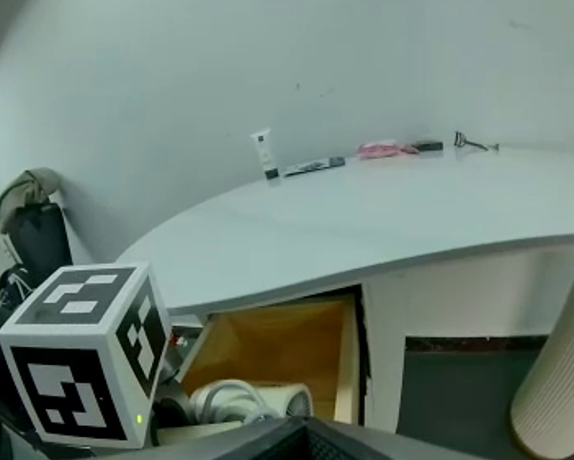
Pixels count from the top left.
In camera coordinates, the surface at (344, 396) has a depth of 0.184 m.
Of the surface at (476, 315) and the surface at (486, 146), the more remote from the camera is the surface at (476, 315).
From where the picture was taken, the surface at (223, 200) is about 0.536 m away.
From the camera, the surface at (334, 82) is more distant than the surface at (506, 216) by 0.433 m.
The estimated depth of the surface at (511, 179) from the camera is 0.259 m.
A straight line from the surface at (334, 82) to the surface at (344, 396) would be 0.664 m long.
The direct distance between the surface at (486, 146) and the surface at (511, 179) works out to 0.322 m.
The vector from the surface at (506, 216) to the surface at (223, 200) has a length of 0.487 m.
